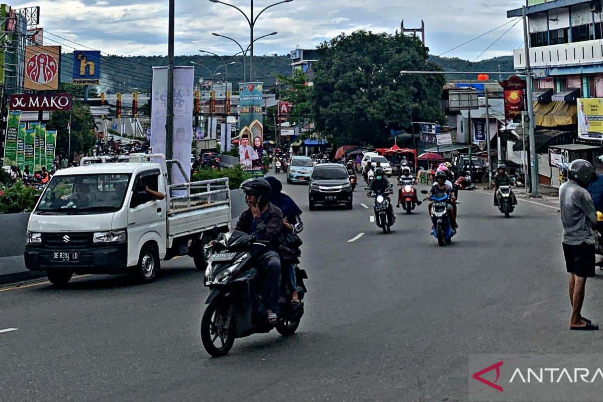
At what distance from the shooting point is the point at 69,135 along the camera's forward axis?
64.8 metres

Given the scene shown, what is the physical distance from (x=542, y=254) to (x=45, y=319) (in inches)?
398

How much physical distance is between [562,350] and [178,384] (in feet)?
11.7

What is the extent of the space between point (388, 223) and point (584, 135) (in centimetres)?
2371

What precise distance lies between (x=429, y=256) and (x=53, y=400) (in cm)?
1088

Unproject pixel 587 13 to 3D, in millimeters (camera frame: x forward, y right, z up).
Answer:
(46250, 16435, 10769)

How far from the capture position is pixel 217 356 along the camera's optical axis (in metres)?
7.44

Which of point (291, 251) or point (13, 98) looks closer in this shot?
point (291, 251)

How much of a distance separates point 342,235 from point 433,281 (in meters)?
8.62

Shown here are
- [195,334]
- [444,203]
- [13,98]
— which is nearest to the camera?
[195,334]

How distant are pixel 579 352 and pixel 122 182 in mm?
7997

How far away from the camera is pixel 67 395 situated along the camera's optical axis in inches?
246

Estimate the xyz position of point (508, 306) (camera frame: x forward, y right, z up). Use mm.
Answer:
(10172, 2616, -1332)

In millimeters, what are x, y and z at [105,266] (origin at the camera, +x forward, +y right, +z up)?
(12094, -2952, -987)

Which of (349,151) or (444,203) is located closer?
(444,203)

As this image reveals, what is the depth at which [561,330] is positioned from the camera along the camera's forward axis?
8477mm

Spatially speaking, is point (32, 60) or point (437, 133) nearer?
point (32, 60)

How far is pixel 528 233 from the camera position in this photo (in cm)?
2039

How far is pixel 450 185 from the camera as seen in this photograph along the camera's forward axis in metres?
18.5

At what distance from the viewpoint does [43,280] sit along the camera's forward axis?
1403cm

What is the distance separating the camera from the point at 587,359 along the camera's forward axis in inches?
281

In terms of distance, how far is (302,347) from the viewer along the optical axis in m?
7.94

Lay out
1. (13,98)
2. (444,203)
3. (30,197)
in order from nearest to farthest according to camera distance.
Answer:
1. (30,197)
2. (444,203)
3. (13,98)
